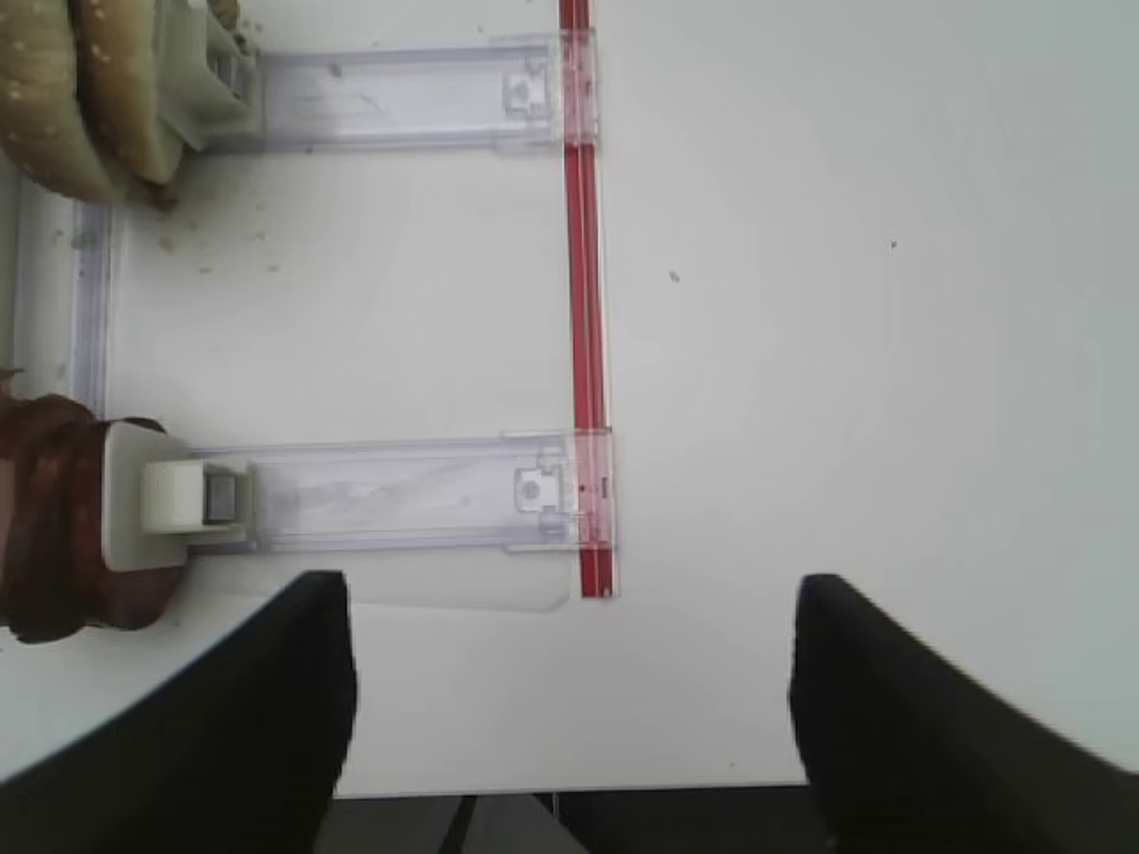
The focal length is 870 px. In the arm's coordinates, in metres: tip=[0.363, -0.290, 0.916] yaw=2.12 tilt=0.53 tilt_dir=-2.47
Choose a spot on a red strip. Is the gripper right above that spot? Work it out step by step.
Red strip: pixel (581, 283)
Spot straight below the gripper: (604, 576)
Offset right in the picture ~ -0.009 m
Offset up in the picture ~ 0.097 m
Picture right, in the arm's axes = (cos(yaw), sin(yaw)) = (cos(2.12), sin(2.12)) = (-0.522, 0.853)
Picture up, in the arm's axes = (-sin(yaw), cos(yaw)) = (-0.853, -0.522)
Move = offset right * picture right + offset up * picture up = -0.009 * (-0.522, 0.853) + 0.097 * (-0.853, -0.522) = (-0.078, -0.058) m
Goal = tip + move = (0.363, -0.290) + (-0.078, -0.058) = (0.285, -0.348) m
Distance to move = sqrt((-0.078)**2 + (-0.058)**2) = 0.097 m
Lined up (within 0.02 m)? 0.097 >= 0.02, so no
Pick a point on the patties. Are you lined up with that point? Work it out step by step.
Patties: pixel (56, 518)
Spot straight below the gripper: (604, 576)
Offset right in the picture ~ -0.140 m
Offset up in the picture ~ 0.018 m
Picture right, in the arm's axes = (cos(yaw), sin(yaw)) = (cos(2.12), sin(2.12)) = (-0.522, 0.853)
Picture up, in the arm's axes = (-sin(yaw), cos(yaw)) = (-0.853, -0.522)
Move = offset right * picture right + offset up * picture up = -0.140 * (-0.522, 0.853) + 0.018 * (-0.853, -0.522) = (0.058, -0.129) m
Goal = tip + move = (0.363, -0.290) + (0.058, -0.129) = (0.421, -0.419) m
Distance to move = sqrt(0.058**2 + (-0.129)**2) = 0.141 m
Lined up (within 0.02 m)? 0.141 >= 0.02, so no
